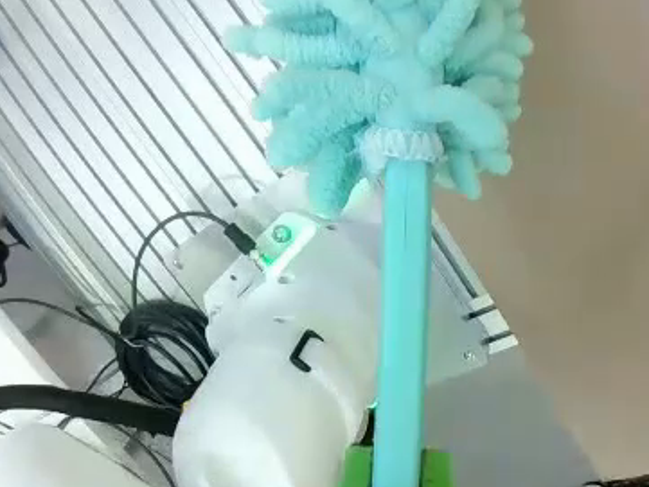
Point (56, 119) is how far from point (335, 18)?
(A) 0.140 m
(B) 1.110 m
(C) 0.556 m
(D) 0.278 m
(C)
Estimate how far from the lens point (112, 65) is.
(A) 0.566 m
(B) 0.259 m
(A)
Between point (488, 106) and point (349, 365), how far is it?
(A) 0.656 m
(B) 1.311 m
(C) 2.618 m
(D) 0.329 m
(D)
